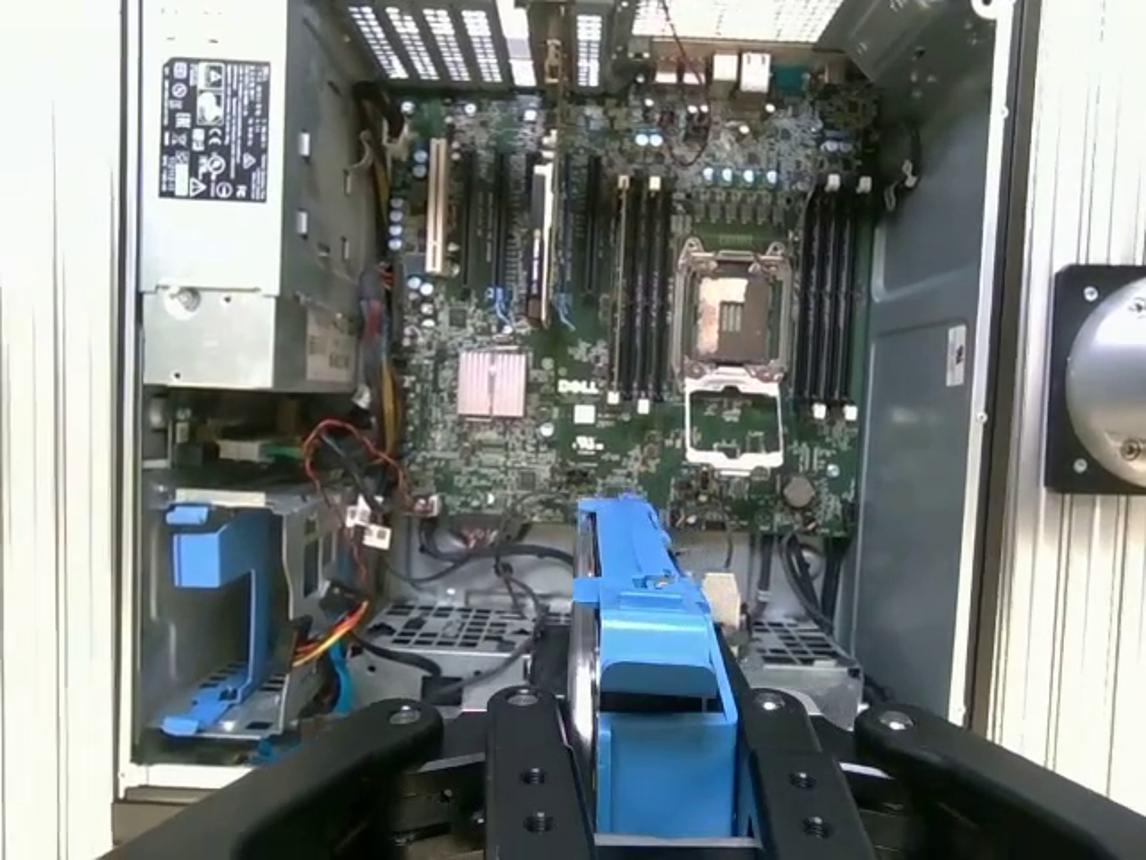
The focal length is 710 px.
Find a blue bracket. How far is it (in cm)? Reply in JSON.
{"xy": [667, 756], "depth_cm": 10.7}
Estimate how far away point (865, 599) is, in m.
0.47
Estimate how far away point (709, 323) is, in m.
0.47
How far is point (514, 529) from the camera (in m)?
0.49
